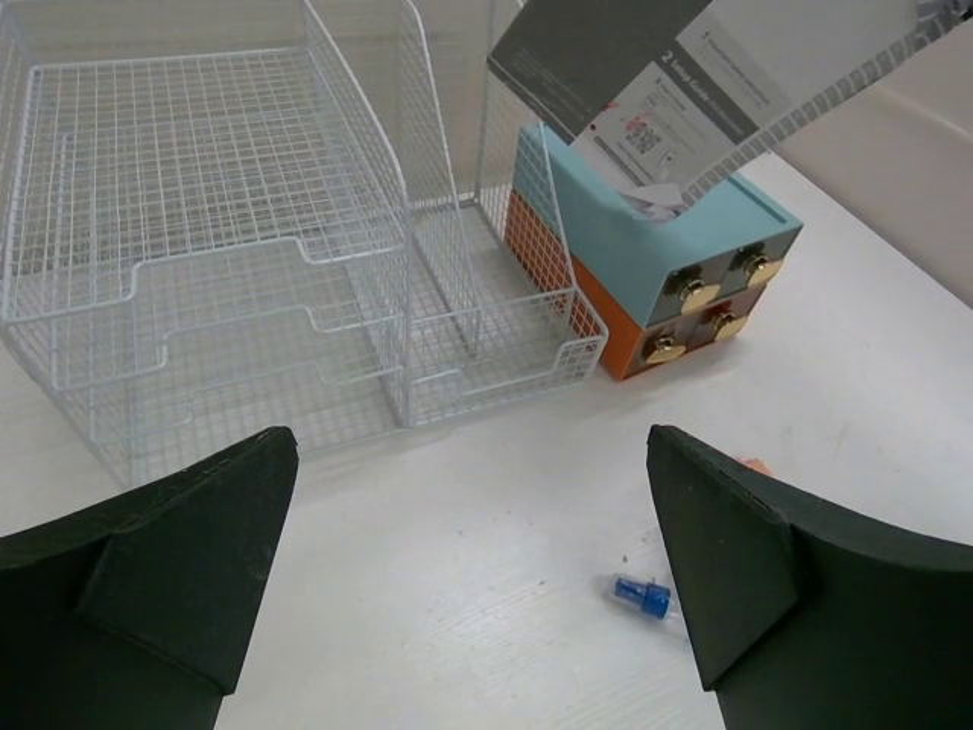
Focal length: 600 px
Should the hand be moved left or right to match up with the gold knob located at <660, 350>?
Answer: right
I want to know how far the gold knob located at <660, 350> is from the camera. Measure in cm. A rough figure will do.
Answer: The camera is 56 cm from the gold knob located at <660, 350>.
